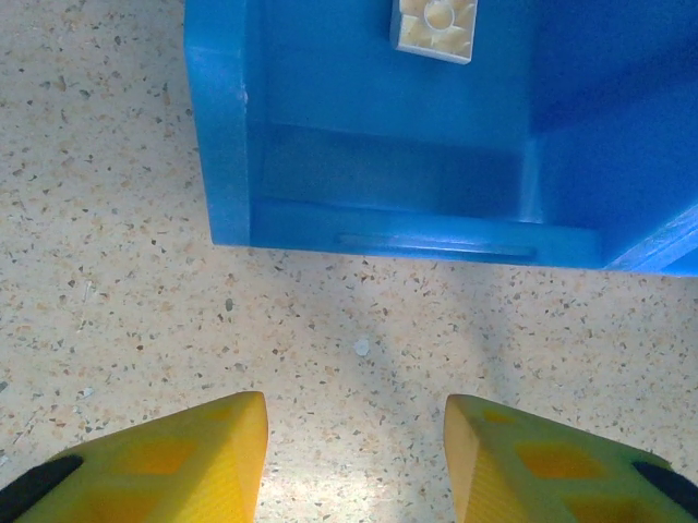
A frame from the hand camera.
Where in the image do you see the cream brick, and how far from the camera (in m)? (x=434, y=27), 0.174 m
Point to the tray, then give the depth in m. (x=224, y=163), 0.107 m
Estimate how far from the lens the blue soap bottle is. no blue soap bottle visible
